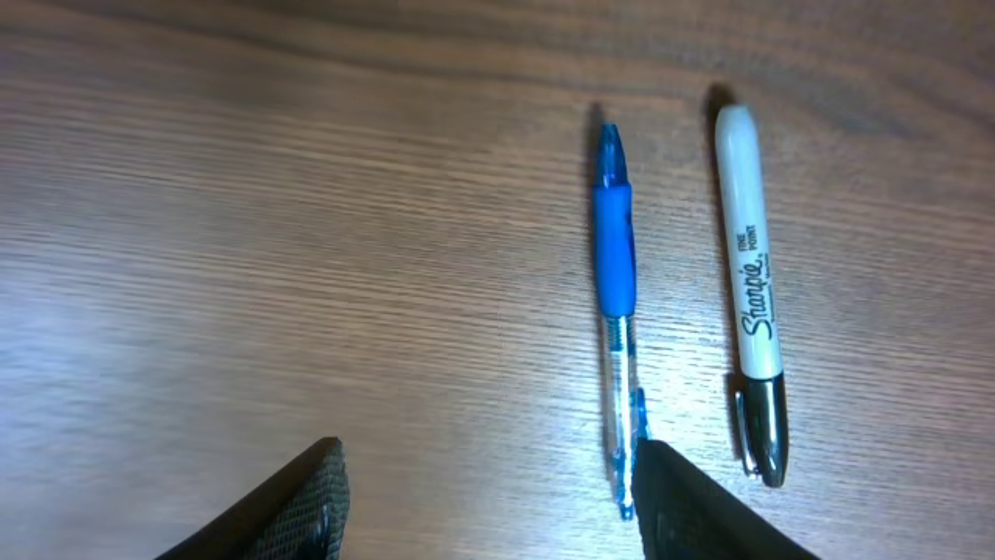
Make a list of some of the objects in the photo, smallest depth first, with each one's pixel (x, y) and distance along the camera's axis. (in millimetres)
- blue pen: [611, 192]; 142 mm
- white Sharpie marker: [762, 423]; 168 mm

